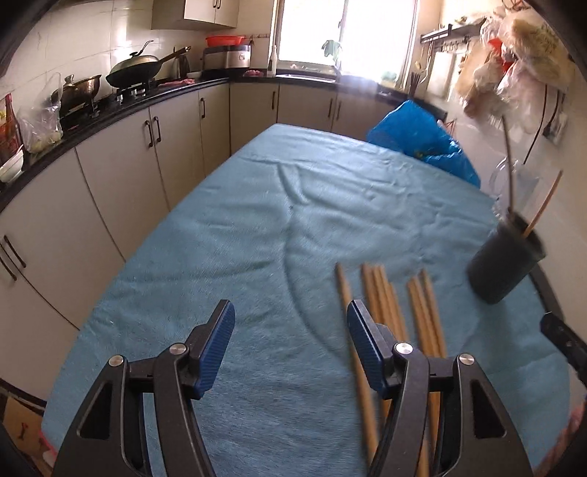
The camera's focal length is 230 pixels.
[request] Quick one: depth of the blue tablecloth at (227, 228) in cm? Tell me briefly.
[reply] 23.8 centimeters, roughly.
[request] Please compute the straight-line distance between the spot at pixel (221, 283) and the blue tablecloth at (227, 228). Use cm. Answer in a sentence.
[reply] I'd say 7.1 centimeters.
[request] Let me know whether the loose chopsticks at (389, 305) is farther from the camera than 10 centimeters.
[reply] Yes
